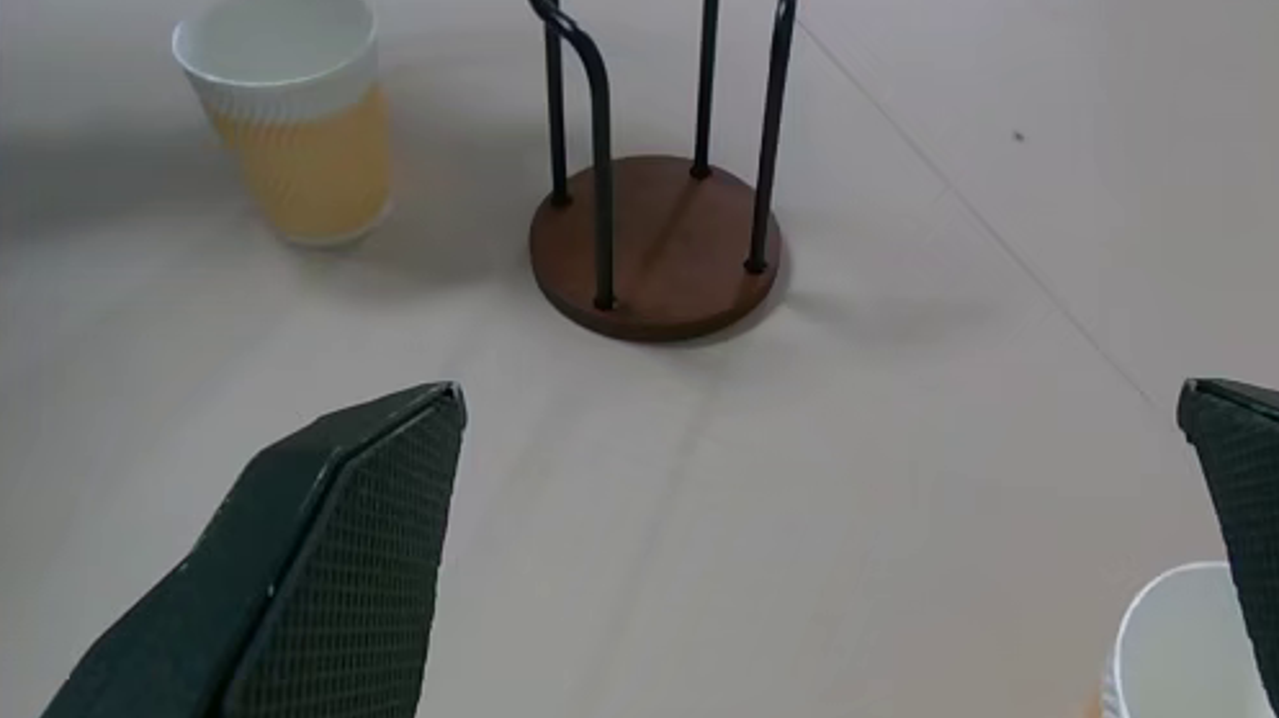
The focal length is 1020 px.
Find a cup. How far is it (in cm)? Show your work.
Location: (279, 57)
Edges: (232, 150), (376, 70)
Span in pixels = sqrt((376 - 232)^2 + (150 - 70)^2) = 165 px
Real span: about 6.2 cm
Depth = focal length * real span / span in pixels = 1020 * 6.2 / 165 = 38.3 cm
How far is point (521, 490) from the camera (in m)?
0.34
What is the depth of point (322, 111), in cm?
36.7
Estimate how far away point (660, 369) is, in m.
0.38
